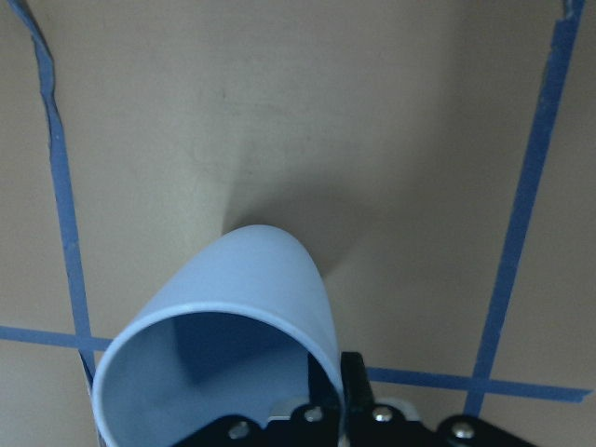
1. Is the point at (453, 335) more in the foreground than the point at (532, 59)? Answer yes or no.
no
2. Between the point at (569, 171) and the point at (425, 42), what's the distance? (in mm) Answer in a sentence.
The actual distance between the point at (569, 171) and the point at (425, 42) is close to 103 millimeters.
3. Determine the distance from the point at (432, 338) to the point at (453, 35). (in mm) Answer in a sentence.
Measured in 3D, the distance from the point at (432, 338) to the point at (453, 35) is 172 millimeters.
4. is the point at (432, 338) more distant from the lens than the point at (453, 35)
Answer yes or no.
yes
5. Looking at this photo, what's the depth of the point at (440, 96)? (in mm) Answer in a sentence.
The image puts the point at (440, 96) at a depth of 223 millimeters.
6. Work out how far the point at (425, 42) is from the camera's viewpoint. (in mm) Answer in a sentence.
The image puts the point at (425, 42) at a depth of 216 millimeters.
